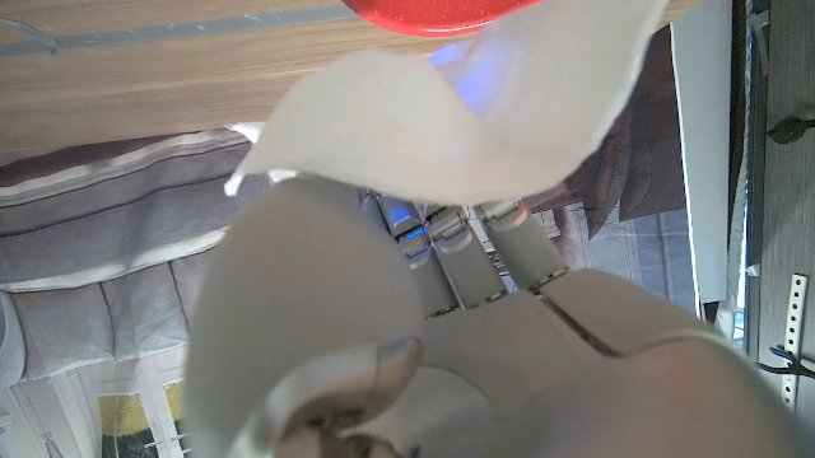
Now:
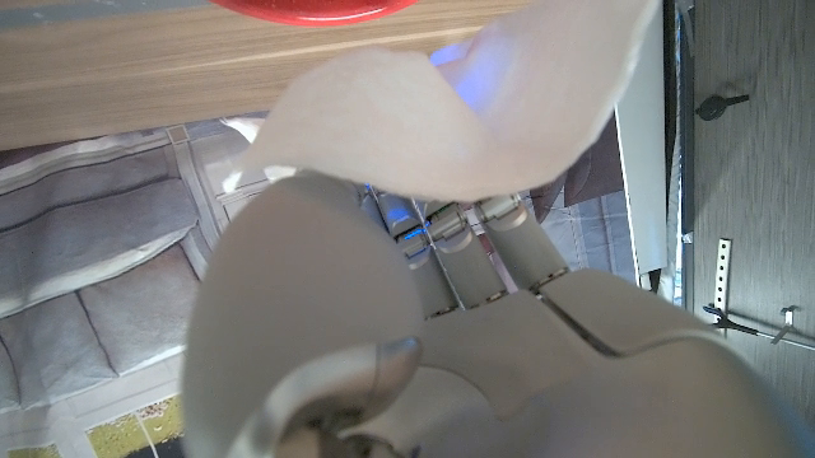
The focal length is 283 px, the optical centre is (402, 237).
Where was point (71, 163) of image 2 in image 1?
[175, 153]
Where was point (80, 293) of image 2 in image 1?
[172, 264]
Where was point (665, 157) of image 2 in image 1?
[728, 180]
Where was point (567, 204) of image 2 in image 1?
[622, 218]
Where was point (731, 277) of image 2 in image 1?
[806, 318]
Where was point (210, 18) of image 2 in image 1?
[323, 31]
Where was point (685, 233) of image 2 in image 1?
[750, 265]
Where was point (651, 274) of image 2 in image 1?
[707, 305]
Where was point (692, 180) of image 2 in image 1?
[760, 208]
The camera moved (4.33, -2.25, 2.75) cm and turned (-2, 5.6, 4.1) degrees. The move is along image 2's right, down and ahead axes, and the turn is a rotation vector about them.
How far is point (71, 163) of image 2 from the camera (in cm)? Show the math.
Match in image 1: (175, 153)
Lens distortion: small
With the camera's turn undone = (175, 153) rotated by (2, -5.6, -4.1) degrees = (116, 153)
Disparity in x = 116 − 71 = 45 px
Pixels from centre = 116 − 402 = -286 px
Depth = (focal length × move right − pixels from centre × move ahead) / disparity = (283 × 4.33 − (-286) × 2.75) / 45 = (1225.39 − (-786.5)) / 45 = 2011.89 / 45 = 44.7 cm
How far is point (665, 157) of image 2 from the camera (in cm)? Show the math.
Match in image 1: (728, 180)
Lens distortion: small
With the camera's turn undone = (728, 180) rotated by (2, -5.6, -4.1) degrees = (668, 155)
Disparity in x = 668 − 665 = 3 px, too small to triangulate
Depth by eye ≈ 140.6 cm
